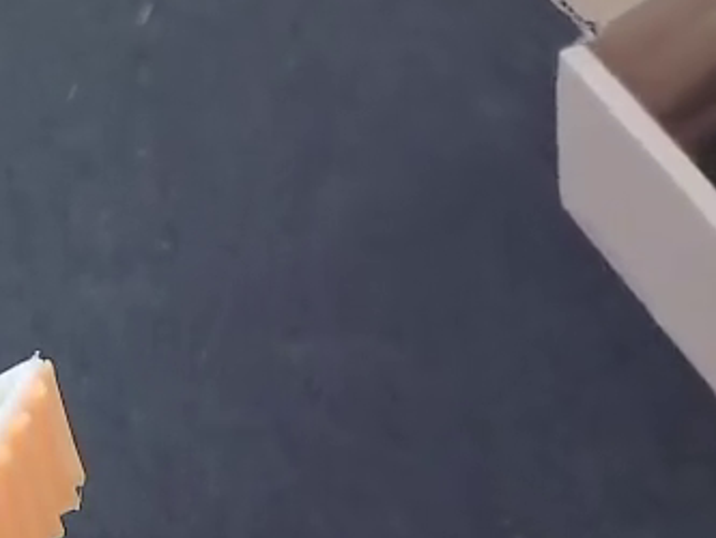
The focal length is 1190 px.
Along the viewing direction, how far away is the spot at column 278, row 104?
Around 14.4 inches.

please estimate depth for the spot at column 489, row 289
Around 13.2 inches.

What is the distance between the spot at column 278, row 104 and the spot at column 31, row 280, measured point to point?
Around 3.8 inches.

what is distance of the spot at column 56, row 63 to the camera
Around 15.2 inches.

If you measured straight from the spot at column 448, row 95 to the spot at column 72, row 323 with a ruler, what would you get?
Around 5.3 inches.

